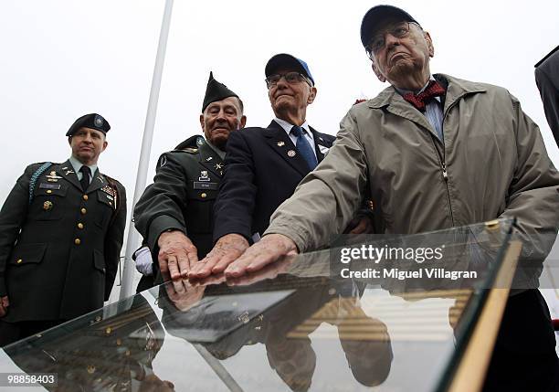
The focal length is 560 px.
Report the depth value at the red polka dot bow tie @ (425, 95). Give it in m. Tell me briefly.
Somewhere near 1.52 m.

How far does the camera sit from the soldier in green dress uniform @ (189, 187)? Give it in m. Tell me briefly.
About 1.92 m from the camera.

